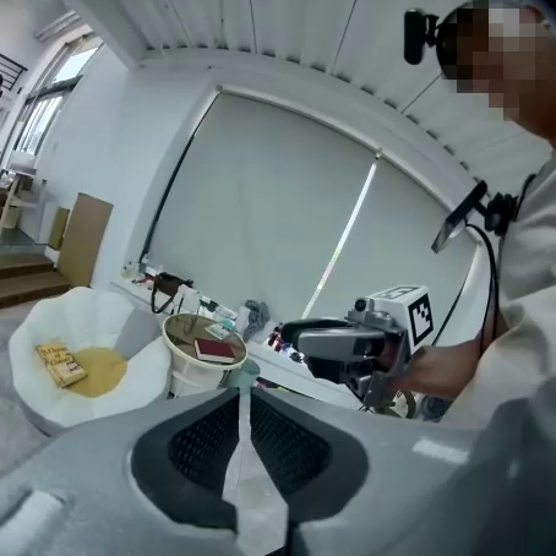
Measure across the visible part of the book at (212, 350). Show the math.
Real size ≈ 23.0 cm
Endpoints: (195, 348), (234, 354)
Apparent size = √((234 − 195)² + (354 − 348)²) = 39 px
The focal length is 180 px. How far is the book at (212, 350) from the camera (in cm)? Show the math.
Depth = focal length × real size / apparent size = 180 × 23.0 / 39 = 106.2 cm
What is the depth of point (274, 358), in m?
1.600
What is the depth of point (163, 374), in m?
0.933
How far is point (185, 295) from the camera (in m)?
1.551
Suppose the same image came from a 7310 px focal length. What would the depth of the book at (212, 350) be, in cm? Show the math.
Depth = focal length × real size / apparent size = 7310 × 23.0 / 39 = 4311.0 cm
